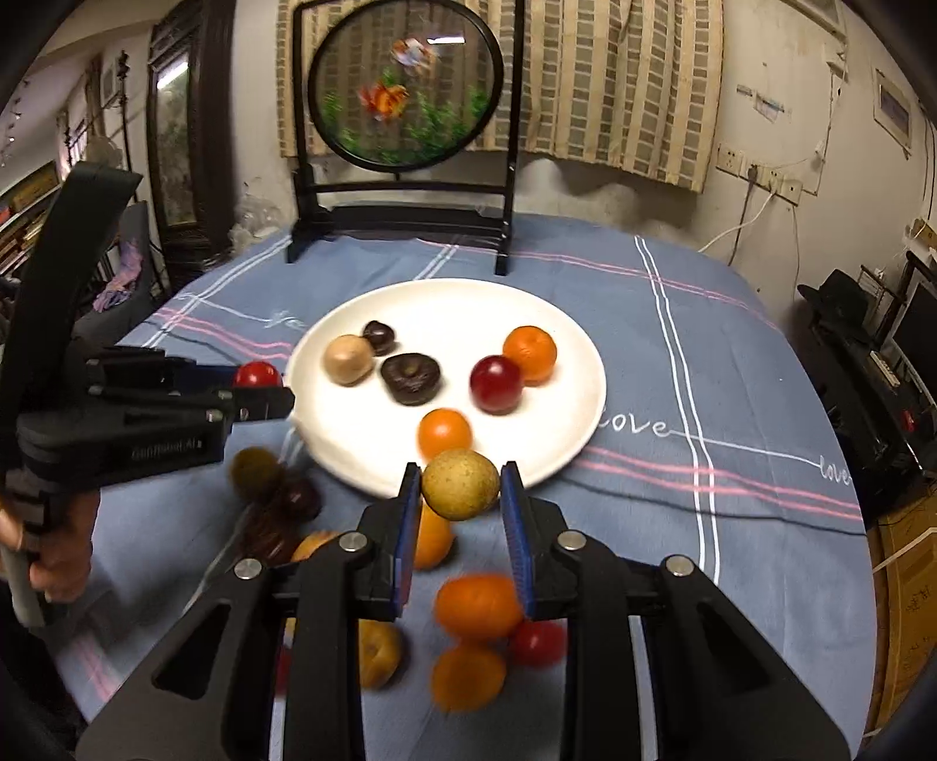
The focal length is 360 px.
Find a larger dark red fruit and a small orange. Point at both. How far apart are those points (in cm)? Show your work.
Larger dark red fruit: pixel (496, 381), depth ≈ 25.7 cm
Small orange: pixel (528, 347), depth ≈ 28.0 cm
Offset across the image ≈ 3.9 cm
Depth offset = 28.0 − 25.7 = 2.3 cm
Straight-line distance = √(offset across the image² + depth offset²) = √(3.9² + 2.3²) = 4.5 cm
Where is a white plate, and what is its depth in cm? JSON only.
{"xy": [356, 432], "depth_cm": 26.0}
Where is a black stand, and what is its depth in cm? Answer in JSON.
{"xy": [317, 220], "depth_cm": 54.0}
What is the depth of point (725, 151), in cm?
70.3
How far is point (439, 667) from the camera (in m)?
0.13
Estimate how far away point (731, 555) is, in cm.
17.6
